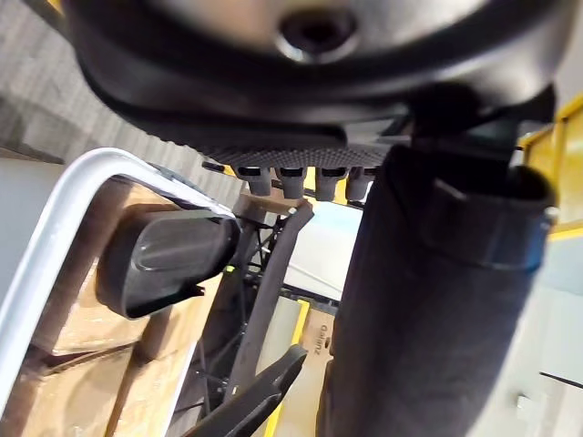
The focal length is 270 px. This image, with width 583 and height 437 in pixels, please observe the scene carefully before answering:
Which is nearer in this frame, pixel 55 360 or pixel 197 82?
pixel 197 82

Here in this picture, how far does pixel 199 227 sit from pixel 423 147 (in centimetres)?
45.0

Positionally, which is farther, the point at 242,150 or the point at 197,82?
the point at 242,150

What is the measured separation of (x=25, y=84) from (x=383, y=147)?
35.84 inches

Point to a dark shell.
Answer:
[164,259]

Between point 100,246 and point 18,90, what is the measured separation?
606 millimetres

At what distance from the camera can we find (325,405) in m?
0.07

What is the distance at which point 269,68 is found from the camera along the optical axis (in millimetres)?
45

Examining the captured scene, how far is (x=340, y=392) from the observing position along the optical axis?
0.07 m

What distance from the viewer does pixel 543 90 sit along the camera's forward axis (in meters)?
0.04

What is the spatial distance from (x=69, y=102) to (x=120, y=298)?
28.09 inches

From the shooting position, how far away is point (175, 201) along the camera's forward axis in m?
0.42

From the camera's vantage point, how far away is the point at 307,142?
0.200 feet

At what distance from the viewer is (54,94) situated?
0.67m

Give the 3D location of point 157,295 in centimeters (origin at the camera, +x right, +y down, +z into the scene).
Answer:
(-20.8, 8.6, 38.5)

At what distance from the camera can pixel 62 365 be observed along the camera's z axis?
0.29 m

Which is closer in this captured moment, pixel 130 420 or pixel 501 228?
pixel 501 228

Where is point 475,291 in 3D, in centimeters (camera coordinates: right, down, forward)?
(2.8, 0.9, 4.5)
